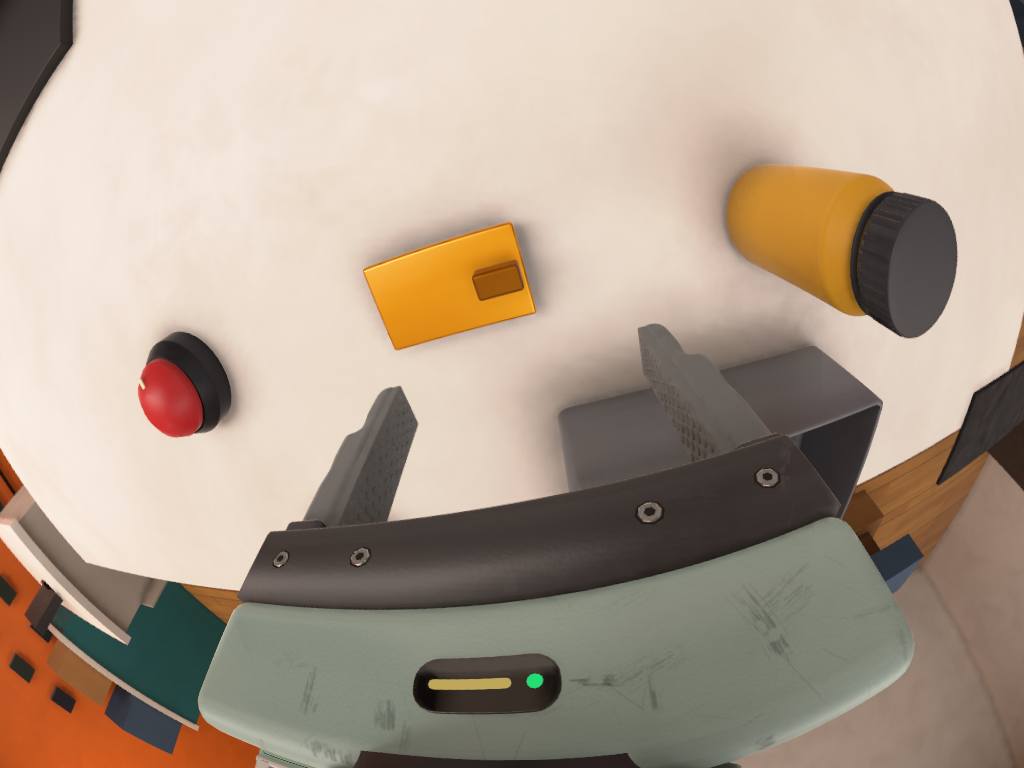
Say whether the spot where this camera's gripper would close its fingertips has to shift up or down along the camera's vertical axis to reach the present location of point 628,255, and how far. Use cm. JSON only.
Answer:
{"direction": "up", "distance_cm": 7.5}

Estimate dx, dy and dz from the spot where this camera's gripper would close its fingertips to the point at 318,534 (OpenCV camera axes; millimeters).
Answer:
(-43, 33, -82)

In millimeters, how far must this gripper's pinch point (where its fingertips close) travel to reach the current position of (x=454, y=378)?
121

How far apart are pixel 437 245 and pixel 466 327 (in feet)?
0.167

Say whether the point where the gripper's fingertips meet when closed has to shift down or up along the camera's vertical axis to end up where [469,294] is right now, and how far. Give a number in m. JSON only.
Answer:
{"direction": "up", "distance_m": 0.048}

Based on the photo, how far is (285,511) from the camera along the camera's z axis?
1.123 feet

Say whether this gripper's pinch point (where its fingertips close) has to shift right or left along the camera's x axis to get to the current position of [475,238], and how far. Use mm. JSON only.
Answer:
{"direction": "left", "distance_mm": 23}

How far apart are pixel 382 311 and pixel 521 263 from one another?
0.086 meters

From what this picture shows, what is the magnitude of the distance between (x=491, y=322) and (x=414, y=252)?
0.196 feet

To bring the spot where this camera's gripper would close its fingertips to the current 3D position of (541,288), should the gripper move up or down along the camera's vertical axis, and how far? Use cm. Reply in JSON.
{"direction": "up", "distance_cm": 5.6}

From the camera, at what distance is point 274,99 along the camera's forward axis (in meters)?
0.167

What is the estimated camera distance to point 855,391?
0.190 metres

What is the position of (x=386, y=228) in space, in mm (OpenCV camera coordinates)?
(-75, -92, 215)

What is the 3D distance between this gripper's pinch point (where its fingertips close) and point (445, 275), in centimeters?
9.3

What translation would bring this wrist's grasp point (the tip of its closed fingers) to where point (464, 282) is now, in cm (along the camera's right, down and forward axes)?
(-3.0, -5.4, 6.2)

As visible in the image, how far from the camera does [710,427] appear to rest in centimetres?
8.6

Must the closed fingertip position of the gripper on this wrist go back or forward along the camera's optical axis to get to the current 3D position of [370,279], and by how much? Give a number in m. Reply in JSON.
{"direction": "forward", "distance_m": 0.060}

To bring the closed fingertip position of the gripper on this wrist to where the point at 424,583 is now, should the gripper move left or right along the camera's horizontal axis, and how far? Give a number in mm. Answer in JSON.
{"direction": "left", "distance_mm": 17}

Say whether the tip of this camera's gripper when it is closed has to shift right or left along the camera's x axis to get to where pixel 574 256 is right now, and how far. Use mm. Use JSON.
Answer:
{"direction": "right", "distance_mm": 33}

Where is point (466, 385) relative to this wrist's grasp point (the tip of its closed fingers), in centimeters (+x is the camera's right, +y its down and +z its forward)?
(-3.5, 0.3, 11.6)
